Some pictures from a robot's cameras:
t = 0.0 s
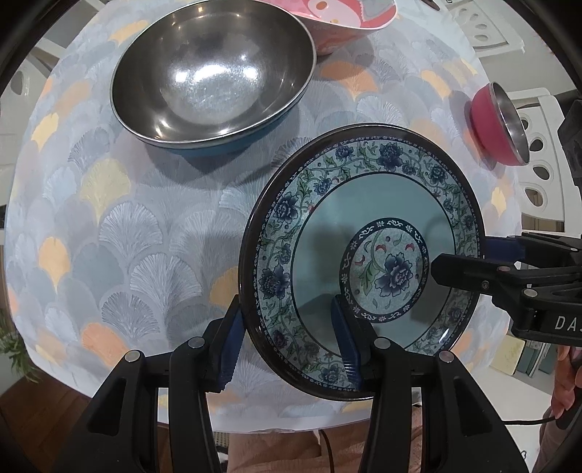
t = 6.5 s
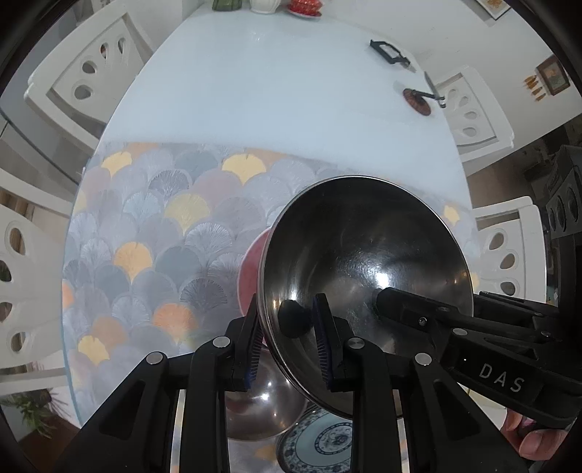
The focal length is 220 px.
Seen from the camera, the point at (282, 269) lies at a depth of 119 millimetres.
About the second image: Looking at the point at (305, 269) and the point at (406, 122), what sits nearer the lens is the point at (305, 269).
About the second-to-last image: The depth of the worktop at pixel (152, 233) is 136 millimetres.
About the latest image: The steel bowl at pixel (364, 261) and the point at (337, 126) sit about 288 millimetres from each other.
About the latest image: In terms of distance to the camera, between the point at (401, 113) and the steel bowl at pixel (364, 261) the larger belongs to the point at (401, 113).
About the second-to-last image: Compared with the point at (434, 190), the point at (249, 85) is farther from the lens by 20 millimetres.
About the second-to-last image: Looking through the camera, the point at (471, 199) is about 121 millimetres away.
